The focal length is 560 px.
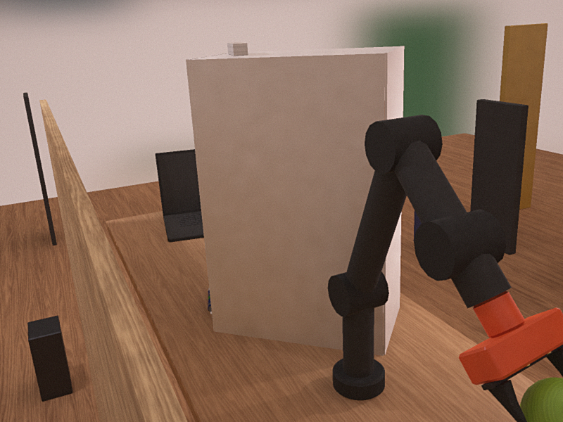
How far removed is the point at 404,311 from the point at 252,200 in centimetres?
44.6

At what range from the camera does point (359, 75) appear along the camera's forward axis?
941 millimetres

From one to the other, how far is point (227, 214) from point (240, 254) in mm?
88

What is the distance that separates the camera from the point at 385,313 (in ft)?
3.51

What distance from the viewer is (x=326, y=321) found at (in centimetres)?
111.5

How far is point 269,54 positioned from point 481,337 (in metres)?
2.12

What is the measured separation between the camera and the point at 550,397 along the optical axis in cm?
58.7

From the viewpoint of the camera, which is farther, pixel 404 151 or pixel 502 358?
pixel 404 151

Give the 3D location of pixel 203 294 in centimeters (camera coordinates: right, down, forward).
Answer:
(-19.4, 20.6, 138.9)

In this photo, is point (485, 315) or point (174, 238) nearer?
point (485, 315)

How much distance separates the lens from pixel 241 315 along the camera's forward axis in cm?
118.0

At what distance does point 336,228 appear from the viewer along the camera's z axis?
1.04 metres

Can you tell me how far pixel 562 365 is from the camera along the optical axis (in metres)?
0.64

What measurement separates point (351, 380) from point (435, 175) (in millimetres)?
439

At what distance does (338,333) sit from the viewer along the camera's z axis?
1115mm

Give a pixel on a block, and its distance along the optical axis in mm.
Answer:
[237,48], 1071 mm

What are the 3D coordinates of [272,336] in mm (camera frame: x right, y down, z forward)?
(-18, 262, 1170)

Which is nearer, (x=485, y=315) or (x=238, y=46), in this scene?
(x=485, y=315)
